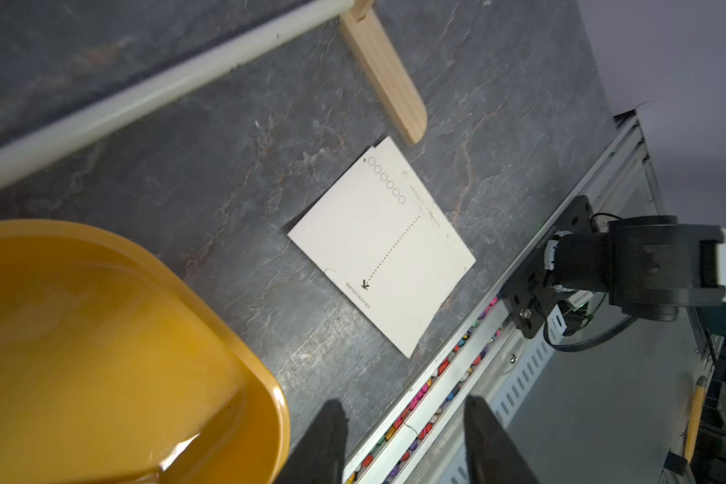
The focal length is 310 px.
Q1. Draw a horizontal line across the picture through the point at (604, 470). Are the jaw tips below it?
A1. No

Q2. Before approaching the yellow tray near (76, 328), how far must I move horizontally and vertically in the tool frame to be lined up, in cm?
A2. Left: 17.2 cm, then down: 2.4 cm

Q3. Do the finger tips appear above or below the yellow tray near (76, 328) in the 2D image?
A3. Below

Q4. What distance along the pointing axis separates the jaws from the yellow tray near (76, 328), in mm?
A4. 64 mm

